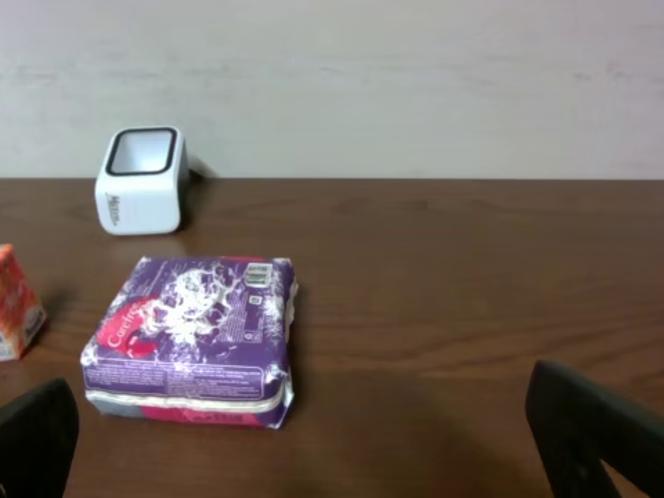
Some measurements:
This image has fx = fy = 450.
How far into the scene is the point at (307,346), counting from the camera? 13.4 in
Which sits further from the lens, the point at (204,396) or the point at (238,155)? the point at (238,155)
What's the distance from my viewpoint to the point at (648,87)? 21.5 in
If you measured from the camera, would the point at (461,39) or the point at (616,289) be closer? the point at (616,289)
